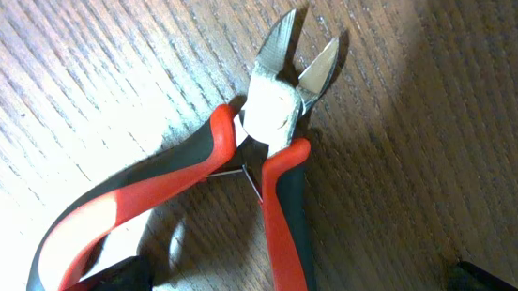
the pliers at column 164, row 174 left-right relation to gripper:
Left
